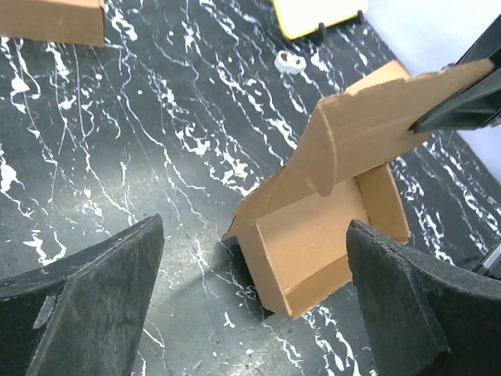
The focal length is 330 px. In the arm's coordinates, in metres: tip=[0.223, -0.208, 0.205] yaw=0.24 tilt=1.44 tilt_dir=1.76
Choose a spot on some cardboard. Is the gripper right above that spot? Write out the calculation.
Cardboard: pixel (289, 225)
Spot straight below the gripper: (172, 305)
Gap right in the picture ≈ 0.112 m
Gap up in the picture ≈ 0.093 m
Picture right, in the arm's axes = (cos(yaw), sin(yaw)) = (cos(0.24), sin(0.24)) = (0.971, 0.238)
Picture up, in the arm's axes = (-sin(yaw), cos(yaw)) = (-0.238, 0.971)
Move = gap right · picture right + gap up · picture up = 0.112 · (0.971, 0.238) + 0.093 · (-0.238, 0.971) = (0.087, 0.117) m
Goal = tip + move = (0.223, -0.208) + (0.087, 0.117) = (0.310, -0.091) m
Length of the move = √(0.087² + 0.117²) = 0.146 m
Lined up (within 0.02 m)? 0.146 ≥ 0.02, so no
